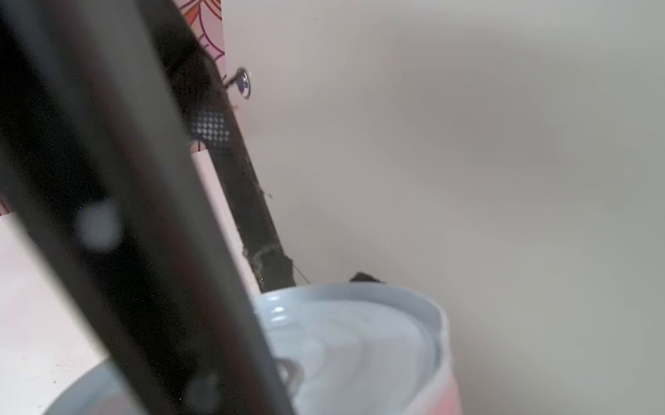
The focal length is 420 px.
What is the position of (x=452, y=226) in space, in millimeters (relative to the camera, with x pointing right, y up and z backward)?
(67, -11, -248)

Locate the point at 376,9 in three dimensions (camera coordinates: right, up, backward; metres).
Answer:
(0.023, 0.104, -0.251)

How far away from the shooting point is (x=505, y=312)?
0.235 m

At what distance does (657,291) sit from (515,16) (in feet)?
0.382

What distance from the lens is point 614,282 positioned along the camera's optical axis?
18.4 cm

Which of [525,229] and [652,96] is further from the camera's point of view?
[525,229]

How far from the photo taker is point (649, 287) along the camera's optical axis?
0.173m

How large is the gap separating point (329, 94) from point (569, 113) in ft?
0.548

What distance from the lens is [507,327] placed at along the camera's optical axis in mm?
236

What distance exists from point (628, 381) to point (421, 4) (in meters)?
0.190

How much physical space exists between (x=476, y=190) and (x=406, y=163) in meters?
0.051

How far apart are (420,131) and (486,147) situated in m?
0.043

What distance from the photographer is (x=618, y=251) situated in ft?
0.590

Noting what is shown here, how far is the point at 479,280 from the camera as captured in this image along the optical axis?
24.3 cm

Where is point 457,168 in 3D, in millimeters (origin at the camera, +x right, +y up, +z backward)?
(65, 18, -233)

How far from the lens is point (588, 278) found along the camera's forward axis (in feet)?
0.630

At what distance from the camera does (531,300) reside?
0.717ft

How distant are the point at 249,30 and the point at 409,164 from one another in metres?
0.207

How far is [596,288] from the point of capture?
0.625 ft

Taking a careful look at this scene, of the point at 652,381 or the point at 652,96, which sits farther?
the point at 652,381
